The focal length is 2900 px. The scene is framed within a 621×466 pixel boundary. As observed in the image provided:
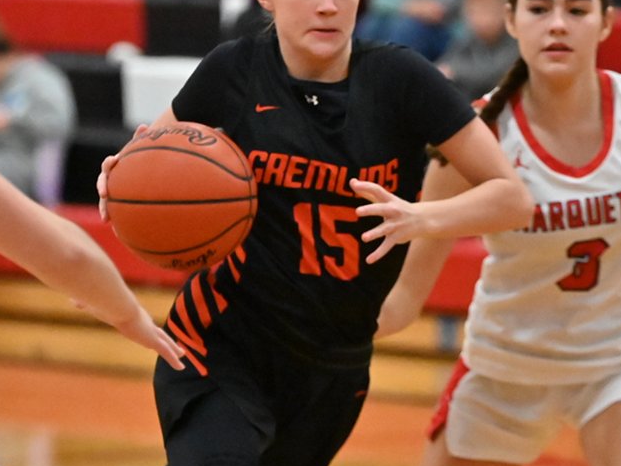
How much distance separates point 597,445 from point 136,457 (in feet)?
15.9

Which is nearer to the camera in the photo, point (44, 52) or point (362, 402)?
point (362, 402)

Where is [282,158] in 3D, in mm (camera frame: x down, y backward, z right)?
(-159, -6176, -60)

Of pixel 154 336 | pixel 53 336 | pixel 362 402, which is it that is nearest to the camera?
pixel 154 336

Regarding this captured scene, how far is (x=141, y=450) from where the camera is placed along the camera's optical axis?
459 inches

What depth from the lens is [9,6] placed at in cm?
1898

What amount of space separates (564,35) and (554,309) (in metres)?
0.67

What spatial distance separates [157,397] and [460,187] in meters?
0.98

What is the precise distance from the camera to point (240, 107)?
20.8ft

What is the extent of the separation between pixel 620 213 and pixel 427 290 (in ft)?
1.82

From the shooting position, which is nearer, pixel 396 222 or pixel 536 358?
pixel 396 222

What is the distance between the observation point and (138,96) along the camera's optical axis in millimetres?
17493

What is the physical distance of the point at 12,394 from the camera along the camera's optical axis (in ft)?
44.4

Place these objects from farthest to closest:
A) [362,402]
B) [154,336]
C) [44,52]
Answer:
[44,52] > [362,402] > [154,336]

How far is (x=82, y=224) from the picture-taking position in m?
15.5

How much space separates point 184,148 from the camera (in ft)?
19.8

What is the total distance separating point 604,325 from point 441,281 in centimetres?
700

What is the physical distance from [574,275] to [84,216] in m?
8.86

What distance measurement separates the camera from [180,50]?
1855cm

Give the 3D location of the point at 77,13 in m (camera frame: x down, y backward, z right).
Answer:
(-1.43, -18.86, -1.52)

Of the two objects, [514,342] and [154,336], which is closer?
[154,336]

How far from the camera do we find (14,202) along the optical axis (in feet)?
15.6

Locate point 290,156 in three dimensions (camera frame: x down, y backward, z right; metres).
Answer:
(-0.16, -6.17, -0.04)
